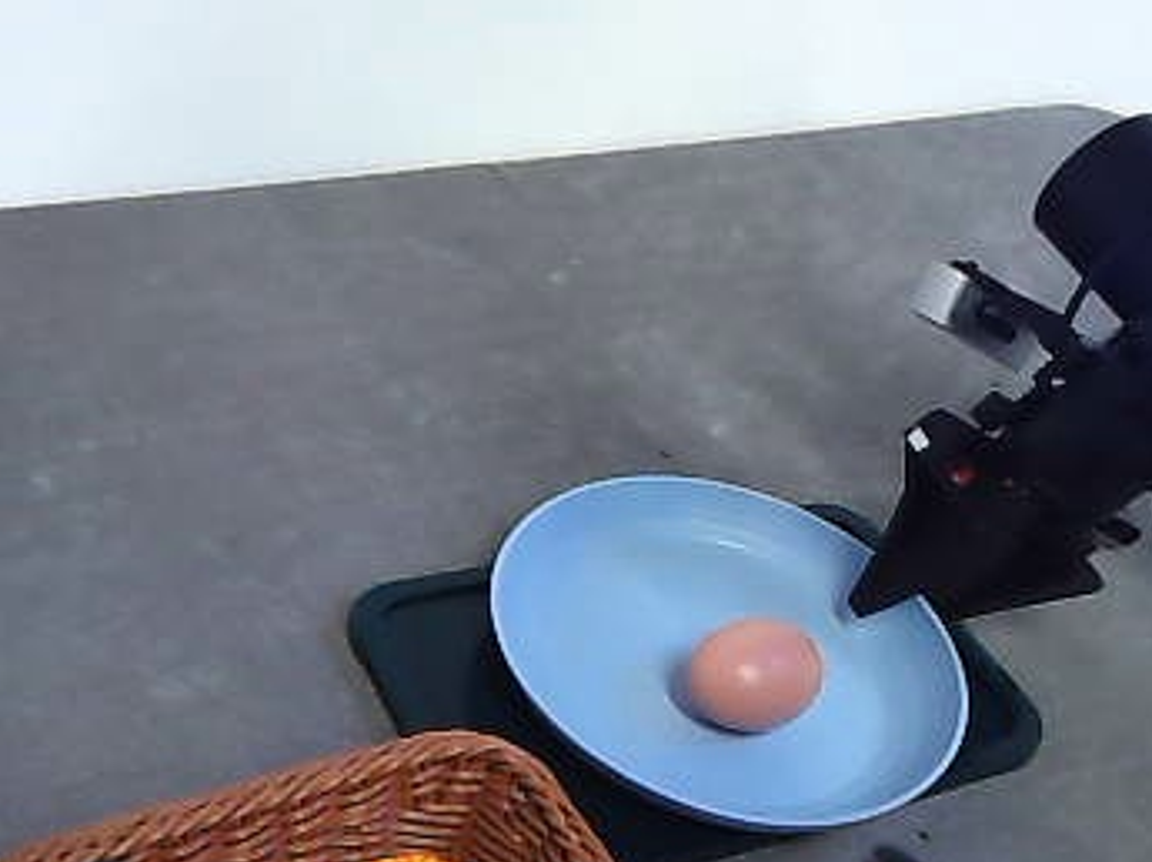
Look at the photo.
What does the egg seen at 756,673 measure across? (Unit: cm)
5.6 cm

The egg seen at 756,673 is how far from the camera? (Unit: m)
0.611 m

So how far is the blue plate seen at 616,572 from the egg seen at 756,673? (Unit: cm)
9.6 cm

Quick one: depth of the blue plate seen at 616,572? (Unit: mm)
682 mm

